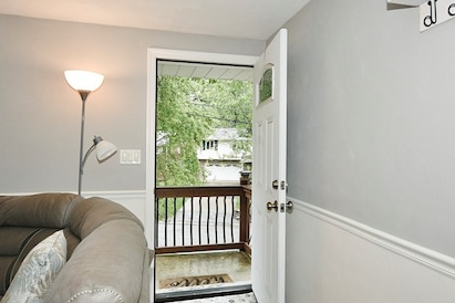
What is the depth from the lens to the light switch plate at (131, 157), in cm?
284.4
